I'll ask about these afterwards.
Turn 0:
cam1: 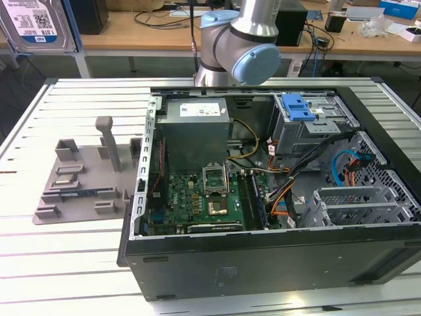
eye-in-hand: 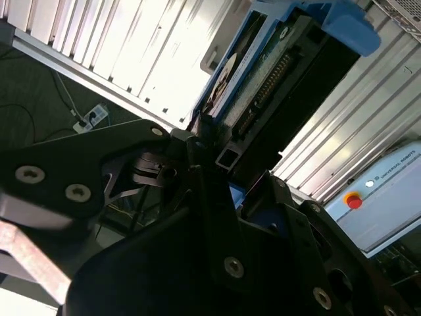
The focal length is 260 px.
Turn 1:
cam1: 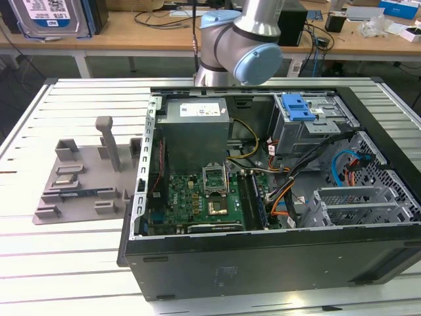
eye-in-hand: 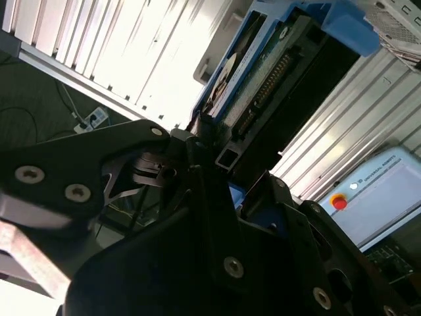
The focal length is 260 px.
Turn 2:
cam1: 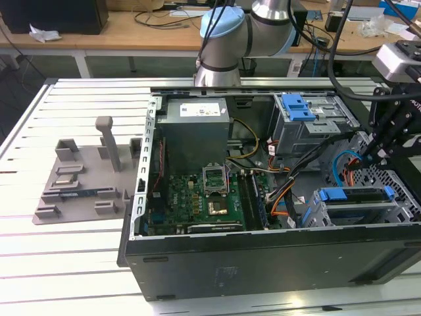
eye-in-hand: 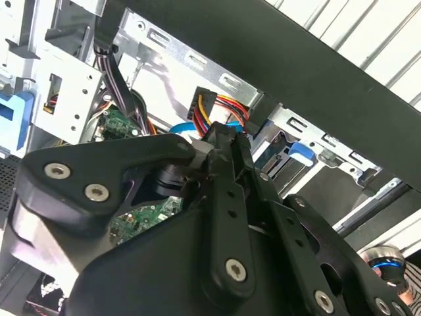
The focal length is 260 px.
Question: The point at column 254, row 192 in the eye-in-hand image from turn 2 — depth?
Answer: It's 12.1 centimeters away.

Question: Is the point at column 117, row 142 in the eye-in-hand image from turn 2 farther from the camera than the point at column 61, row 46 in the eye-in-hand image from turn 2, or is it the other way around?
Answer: Looks like the point at column 61, row 46 in the eye-in-hand image from turn 2.

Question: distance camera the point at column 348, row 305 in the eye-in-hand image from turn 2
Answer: Somewhere near 8.8 centimeters.

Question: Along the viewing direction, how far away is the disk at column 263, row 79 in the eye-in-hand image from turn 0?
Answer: Maybe 11.3 centimeters.

